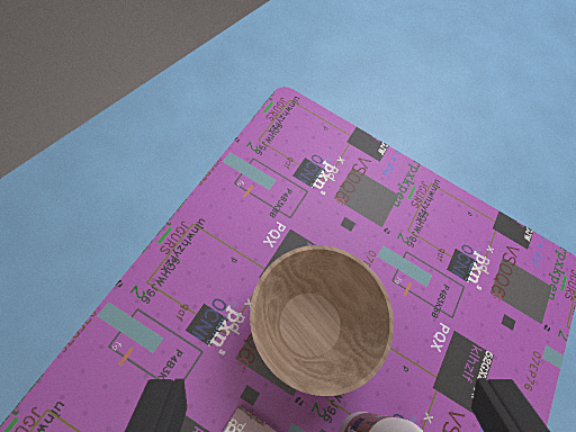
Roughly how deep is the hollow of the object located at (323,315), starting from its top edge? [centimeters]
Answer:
4.8 centimetres
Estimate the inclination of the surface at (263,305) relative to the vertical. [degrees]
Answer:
28°
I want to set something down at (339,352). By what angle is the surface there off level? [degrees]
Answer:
59°
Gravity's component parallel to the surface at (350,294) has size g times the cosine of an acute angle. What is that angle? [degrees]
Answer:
30°
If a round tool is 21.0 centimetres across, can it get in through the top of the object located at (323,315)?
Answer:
no
